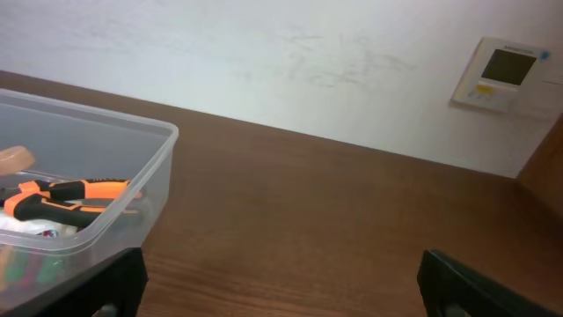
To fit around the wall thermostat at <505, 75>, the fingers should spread 13.4 cm.
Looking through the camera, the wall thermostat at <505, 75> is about 53.5 cm away.
